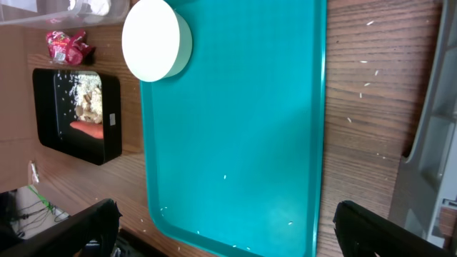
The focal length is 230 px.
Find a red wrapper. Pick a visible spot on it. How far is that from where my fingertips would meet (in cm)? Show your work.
Where the fingertips would meet: at (226, 212), depth ≈ 9.5 cm
Red wrapper: at (68, 50), depth ≈ 46.7 cm
Forward = object depth - fingertip depth = 46.7 - 9.5 = 37.2 cm
Right of the fingertips ≈ -32.1 cm
Down from the fingertips ≈ -19.2 cm
Distance = √(forward² + right² + down²) = √(37.2² + (-32.1)² + (-19.2)²) = 52.8 cm
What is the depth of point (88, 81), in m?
0.499
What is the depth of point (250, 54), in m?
0.316
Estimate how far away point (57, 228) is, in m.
0.067
